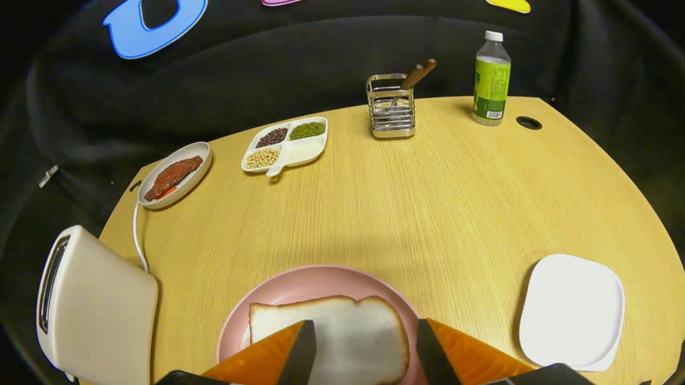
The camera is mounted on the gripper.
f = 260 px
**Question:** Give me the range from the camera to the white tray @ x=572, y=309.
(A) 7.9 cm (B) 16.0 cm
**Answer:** (B) 16.0 cm

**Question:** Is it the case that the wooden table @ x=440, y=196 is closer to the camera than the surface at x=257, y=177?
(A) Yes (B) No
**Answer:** (A) Yes

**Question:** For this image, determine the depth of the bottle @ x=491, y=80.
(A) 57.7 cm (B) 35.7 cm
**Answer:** (B) 35.7 cm

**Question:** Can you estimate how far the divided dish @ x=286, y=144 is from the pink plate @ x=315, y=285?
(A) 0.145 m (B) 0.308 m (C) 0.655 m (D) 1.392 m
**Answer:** (B) 0.308 m

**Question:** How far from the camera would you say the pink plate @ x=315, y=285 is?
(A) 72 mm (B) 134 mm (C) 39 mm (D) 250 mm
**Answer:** (D) 250 mm

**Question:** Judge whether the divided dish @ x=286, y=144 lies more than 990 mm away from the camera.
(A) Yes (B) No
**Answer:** (B) No

